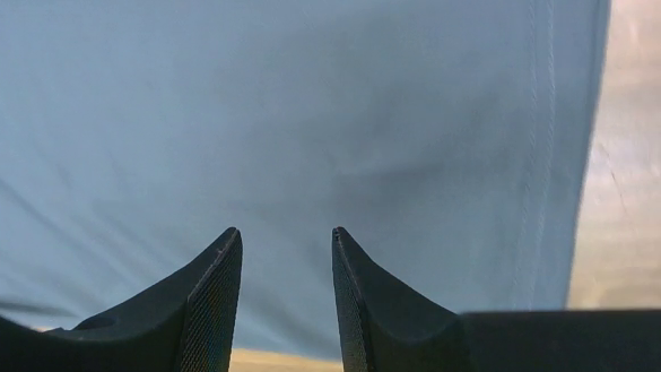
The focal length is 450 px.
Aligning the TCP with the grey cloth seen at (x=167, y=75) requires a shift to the left.
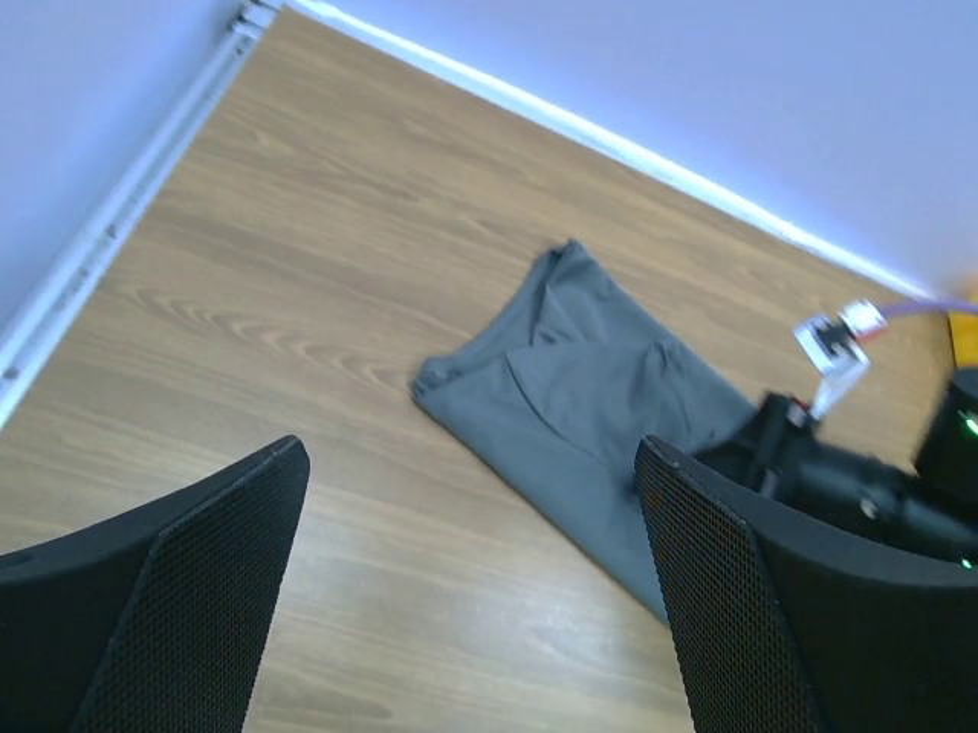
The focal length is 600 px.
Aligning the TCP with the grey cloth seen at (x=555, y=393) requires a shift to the right.
